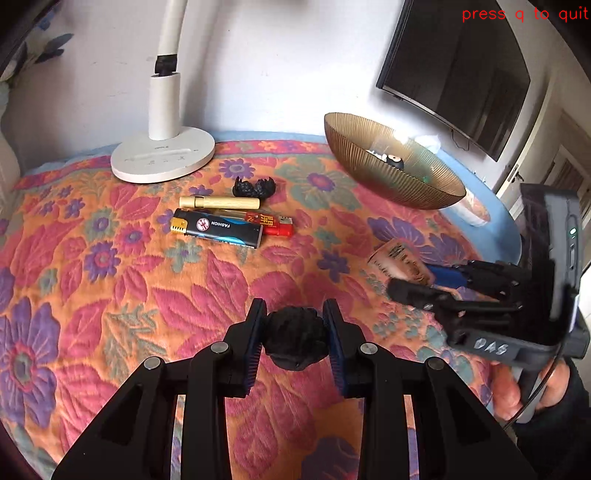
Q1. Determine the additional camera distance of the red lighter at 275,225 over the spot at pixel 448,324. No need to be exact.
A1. approx. 10 cm

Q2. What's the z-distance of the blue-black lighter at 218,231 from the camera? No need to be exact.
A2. approx. 19 cm

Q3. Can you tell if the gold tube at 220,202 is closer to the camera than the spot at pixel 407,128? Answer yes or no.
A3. yes

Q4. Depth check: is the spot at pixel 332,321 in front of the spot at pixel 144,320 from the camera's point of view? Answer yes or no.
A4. yes

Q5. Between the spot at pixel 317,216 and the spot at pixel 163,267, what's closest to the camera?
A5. the spot at pixel 163,267

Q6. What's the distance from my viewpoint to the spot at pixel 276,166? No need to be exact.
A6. approx. 31 cm

